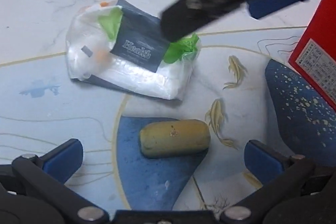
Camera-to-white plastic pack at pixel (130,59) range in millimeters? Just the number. 204
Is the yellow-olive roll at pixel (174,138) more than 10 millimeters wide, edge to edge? yes
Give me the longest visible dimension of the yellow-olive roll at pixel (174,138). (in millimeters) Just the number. 51
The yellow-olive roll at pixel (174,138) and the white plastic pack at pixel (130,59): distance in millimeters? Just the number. 76
